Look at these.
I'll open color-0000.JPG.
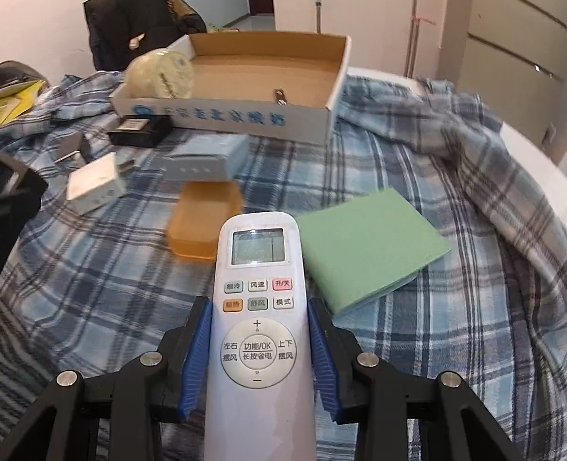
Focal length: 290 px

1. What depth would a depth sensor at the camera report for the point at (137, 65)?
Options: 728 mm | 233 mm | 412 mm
233 mm
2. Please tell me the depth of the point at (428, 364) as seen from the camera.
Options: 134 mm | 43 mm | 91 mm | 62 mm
134 mm
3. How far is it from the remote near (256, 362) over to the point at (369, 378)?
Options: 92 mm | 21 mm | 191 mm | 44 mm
44 mm
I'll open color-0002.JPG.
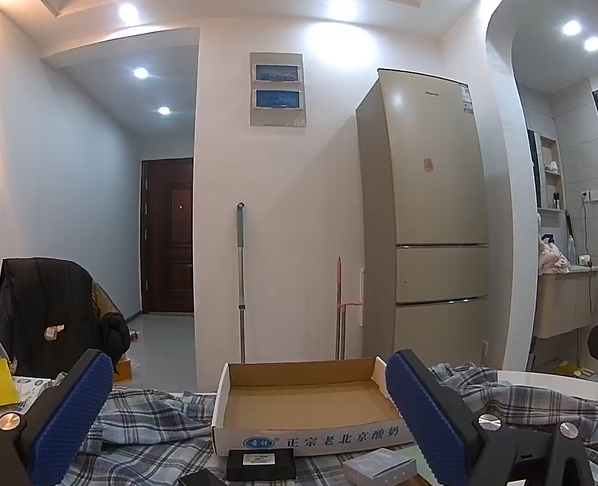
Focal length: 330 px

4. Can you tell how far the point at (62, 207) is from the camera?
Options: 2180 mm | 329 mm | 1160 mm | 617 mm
2180 mm
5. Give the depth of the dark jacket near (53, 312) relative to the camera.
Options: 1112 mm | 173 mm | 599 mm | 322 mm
1112 mm
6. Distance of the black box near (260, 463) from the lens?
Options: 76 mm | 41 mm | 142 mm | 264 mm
264 mm
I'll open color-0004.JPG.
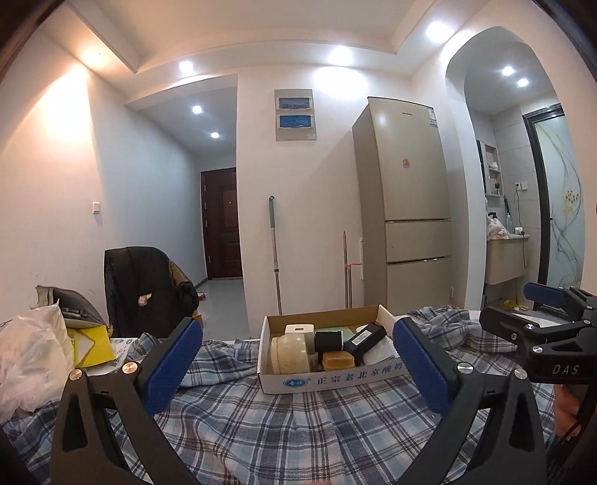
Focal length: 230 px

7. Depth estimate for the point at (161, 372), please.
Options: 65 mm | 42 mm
65 mm
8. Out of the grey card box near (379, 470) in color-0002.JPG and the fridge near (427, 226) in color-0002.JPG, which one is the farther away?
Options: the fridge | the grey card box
the fridge
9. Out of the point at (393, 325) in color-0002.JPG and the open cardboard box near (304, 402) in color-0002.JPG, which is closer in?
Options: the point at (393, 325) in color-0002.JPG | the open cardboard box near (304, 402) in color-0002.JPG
the open cardboard box near (304, 402) in color-0002.JPG
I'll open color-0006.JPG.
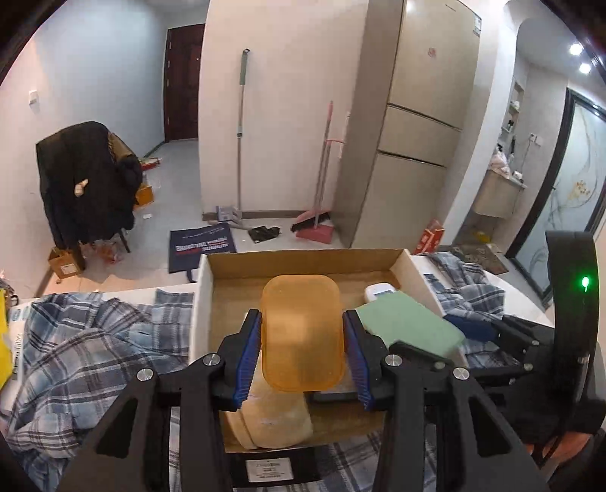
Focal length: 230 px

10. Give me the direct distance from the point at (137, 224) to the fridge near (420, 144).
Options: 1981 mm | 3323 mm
1981 mm
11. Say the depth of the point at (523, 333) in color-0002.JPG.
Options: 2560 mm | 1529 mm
1529 mm
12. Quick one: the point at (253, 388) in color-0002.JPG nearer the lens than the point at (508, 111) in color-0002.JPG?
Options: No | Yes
Yes
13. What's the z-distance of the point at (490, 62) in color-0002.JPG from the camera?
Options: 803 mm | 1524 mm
1524 mm
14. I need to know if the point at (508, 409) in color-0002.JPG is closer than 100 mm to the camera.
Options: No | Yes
No
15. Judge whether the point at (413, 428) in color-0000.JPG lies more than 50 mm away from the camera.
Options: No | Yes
Yes
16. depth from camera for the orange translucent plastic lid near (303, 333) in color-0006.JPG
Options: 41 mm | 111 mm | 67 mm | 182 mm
111 mm
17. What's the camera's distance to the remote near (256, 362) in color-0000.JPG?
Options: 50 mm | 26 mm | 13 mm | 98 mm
98 mm
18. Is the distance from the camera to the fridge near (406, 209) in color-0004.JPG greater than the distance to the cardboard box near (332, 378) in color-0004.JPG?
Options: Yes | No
Yes
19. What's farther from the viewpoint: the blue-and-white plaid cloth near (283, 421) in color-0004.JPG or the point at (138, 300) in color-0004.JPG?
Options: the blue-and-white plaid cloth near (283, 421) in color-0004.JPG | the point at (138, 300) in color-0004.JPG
the point at (138, 300) in color-0004.JPG
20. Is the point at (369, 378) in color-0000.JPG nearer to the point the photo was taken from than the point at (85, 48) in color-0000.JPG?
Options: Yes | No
Yes
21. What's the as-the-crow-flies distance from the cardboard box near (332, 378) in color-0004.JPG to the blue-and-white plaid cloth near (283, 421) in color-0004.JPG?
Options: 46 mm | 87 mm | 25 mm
87 mm
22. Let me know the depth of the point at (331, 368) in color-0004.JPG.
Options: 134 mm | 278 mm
278 mm
